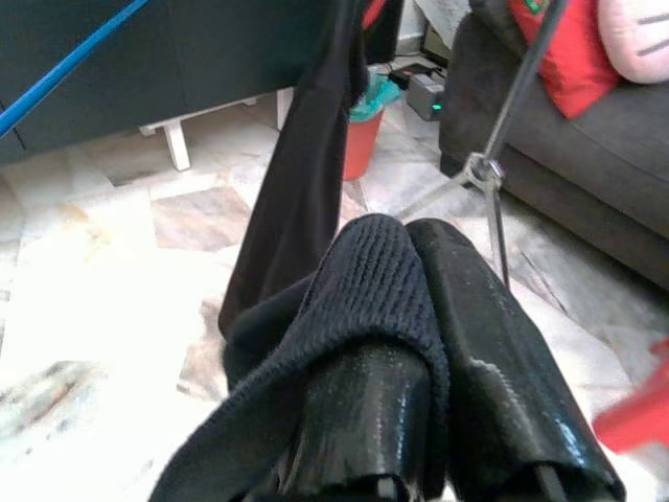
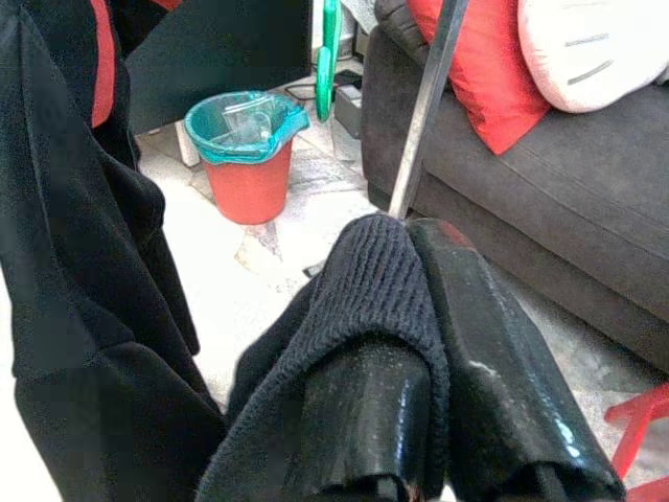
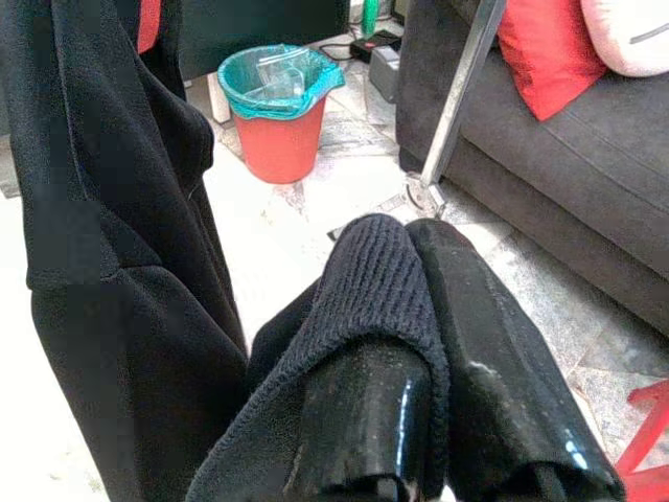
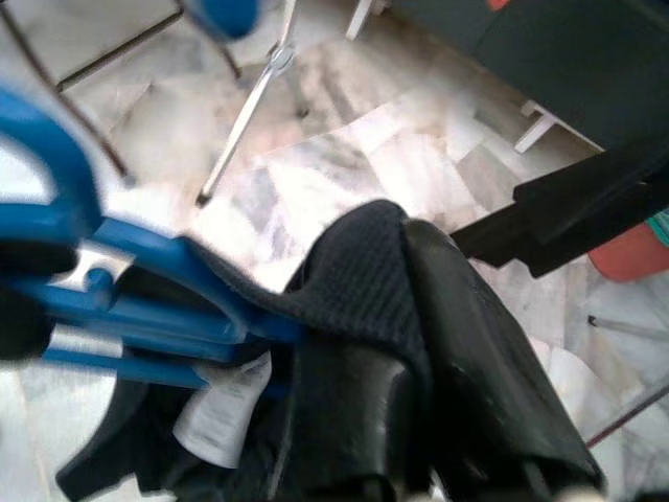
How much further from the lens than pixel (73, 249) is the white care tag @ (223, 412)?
5 centimeters
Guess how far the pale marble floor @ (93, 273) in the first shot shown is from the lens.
96 centimeters
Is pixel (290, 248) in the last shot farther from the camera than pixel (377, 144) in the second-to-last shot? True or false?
False
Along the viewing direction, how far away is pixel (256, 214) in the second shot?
104 centimeters
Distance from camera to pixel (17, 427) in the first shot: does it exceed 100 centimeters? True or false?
False
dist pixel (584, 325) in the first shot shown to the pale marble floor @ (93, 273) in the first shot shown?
113 centimeters
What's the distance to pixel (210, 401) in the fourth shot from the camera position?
15 centimeters
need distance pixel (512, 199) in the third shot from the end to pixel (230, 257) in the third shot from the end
62 centimeters
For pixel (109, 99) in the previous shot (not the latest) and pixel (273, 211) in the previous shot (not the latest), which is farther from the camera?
Pixel (273, 211) in the previous shot (not the latest)
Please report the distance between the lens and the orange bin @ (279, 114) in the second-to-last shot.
86 centimeters
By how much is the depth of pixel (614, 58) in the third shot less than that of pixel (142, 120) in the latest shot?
38 centimeters
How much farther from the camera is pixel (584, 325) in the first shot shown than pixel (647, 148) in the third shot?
32 centimeters
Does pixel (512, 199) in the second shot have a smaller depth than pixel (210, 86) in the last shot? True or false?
True
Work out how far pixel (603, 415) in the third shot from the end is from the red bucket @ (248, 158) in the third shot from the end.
87 centimeters
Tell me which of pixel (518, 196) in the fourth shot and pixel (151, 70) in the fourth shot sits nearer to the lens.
Pixel (518, 196) in the fourth shot
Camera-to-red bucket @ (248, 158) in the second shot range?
89 centimeters
